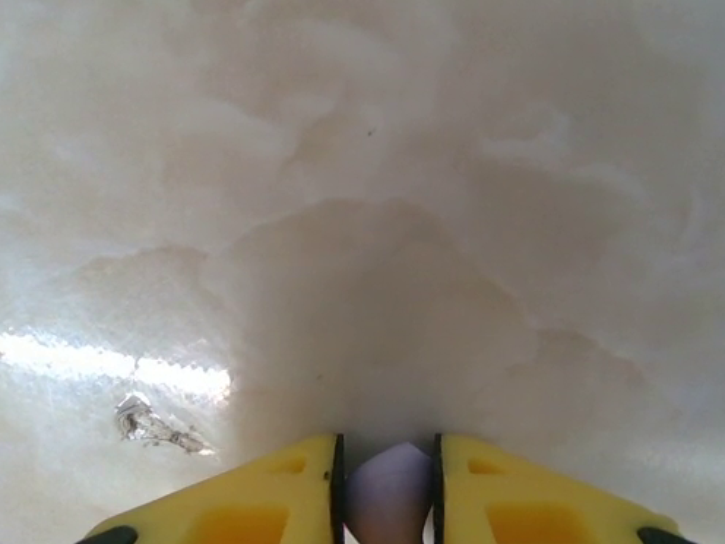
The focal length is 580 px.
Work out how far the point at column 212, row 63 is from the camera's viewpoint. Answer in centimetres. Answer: 7.6 centimetres.
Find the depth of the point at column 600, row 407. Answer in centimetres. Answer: 9.0 centimetres.
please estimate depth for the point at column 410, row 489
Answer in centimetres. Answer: 9.1 centimetres.
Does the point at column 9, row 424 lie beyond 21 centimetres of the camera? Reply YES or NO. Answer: NO.
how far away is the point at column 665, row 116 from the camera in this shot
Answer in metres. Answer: 0.076 metres.
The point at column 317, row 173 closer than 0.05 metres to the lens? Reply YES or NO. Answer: NO.
